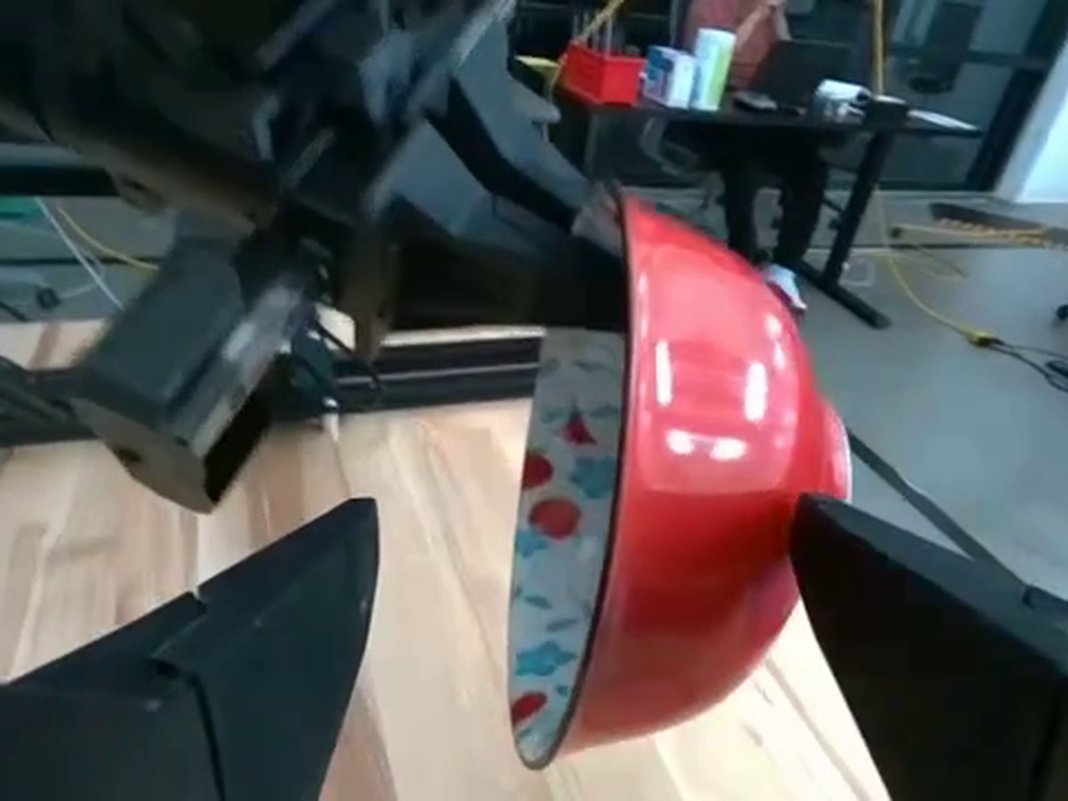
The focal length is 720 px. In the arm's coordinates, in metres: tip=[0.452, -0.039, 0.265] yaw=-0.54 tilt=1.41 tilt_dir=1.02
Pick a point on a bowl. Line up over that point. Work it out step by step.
Bowl: at (695, 490)
Where the gripper would land: (592, 524)
Gap right in the picture ≈ 0.014 m
Gap up in the picture ≈ -0.001 m
Picture right, in the arm's axes = (cos(yaw), sin(yaw)) = (cos(-0.54), sin(-0.54)) = (0.858, -0.514)
Picture up, in the arm's axes = (-sin(yaw), cos(yaw)) = (0.514, 0.858)
Move = gap right * picture right + gap up * picture up = 0.014 * (0.858, -0.514) + (-0.001) * (0.514, 0.858) = (0.011, -0.008) m
Goal = tip + move = (0.452, -0.039) + (0.011, -0.008) = (0.463, -0.047) m
Length of the move = sqrt(0.011^2 + (-0.008)^2) = 0.014 m
Lined up before moving (within 0.02 m)? 0.014 < 0.02, so yes
